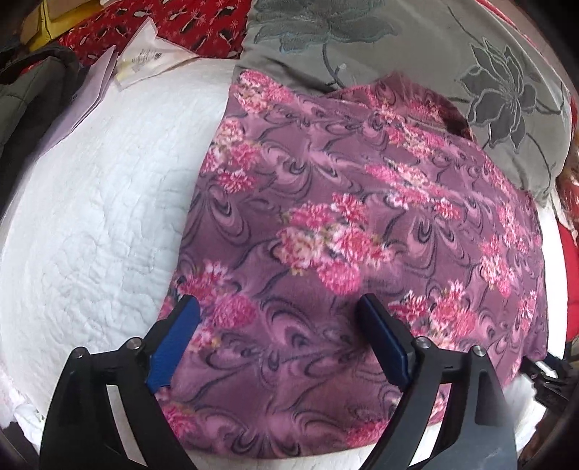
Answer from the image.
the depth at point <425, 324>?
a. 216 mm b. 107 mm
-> b
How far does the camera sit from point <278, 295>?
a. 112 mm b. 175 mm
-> a
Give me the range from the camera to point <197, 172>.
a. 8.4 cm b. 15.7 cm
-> b
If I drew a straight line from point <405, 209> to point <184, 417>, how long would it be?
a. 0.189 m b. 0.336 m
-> a
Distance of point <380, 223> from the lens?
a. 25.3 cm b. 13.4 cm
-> b
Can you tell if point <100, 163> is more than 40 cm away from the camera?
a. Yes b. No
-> b
